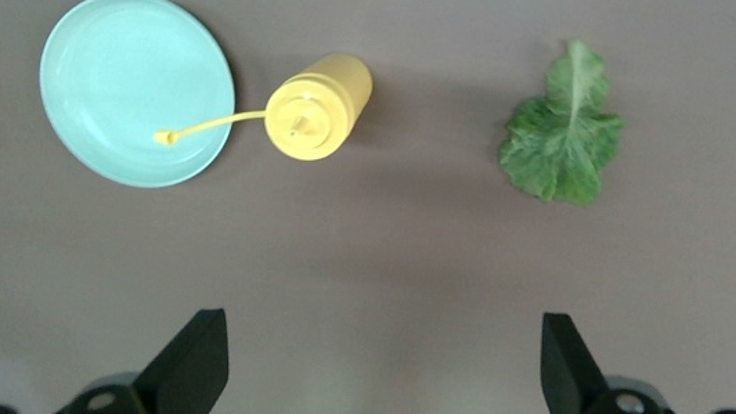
side shift to align with the green lettuce leaf ... right: 147 millimetres
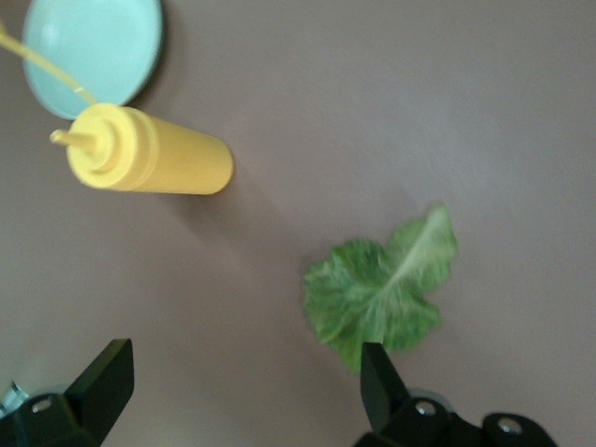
side shift to align with the lettuce leaf ... right: 95 millimetres
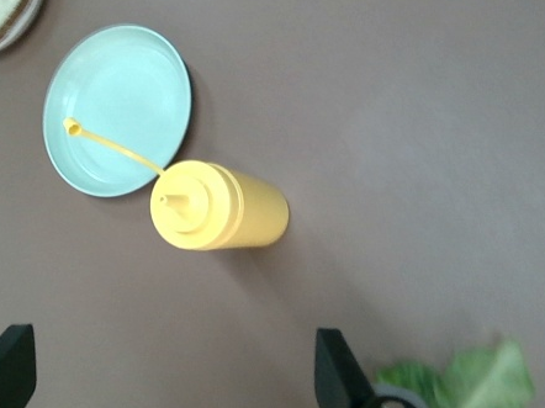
side shift to align with the leaf ... right: 226 millimetres
